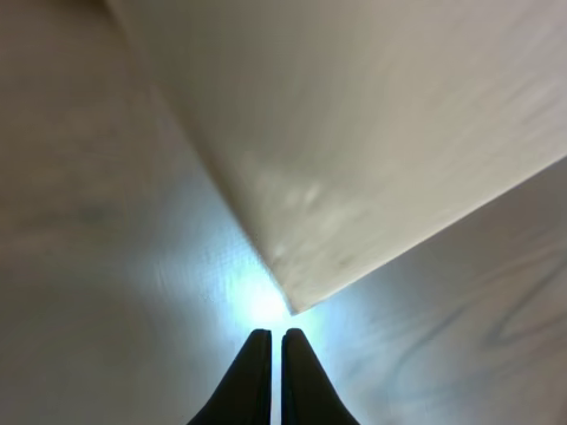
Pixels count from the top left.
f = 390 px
Operator: Is the spot at (165, 137) less than 15 cm away from where the picture was taken? (Y/N)
Robot: N
Operator: Guess how far the spot at (457, 384) is from the lens. Roughly is fine. Reply in plain English.
Robot: That's 32 cm.
Operator: how far away is the spot at (27, 281) from the camera in this shot
Roughly is fine. Reply in plain English.
Robot: About 21 cm from the camera.
Operator: Which of the two, the spot at (194, 172) or the spot at (488, 204), is further from the camera? Reply in plain English.
Robot: I think the spot at (488, 204).
